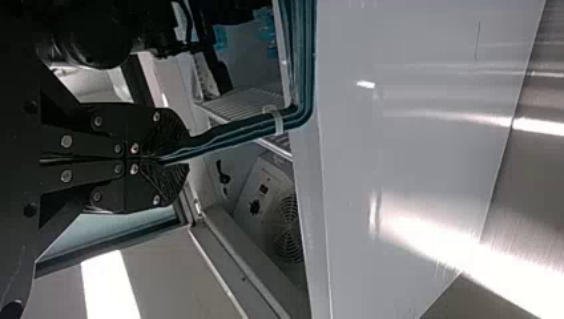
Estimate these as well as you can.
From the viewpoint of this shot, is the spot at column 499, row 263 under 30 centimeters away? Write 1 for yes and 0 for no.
0

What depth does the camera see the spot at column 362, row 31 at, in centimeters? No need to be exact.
23 centimeters

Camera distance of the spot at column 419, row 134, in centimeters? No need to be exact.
34 centimeters

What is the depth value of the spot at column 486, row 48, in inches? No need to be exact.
15 inches

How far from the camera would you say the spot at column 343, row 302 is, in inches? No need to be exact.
13 inches

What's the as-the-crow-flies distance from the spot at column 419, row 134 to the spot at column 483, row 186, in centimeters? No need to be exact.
33 centimeters

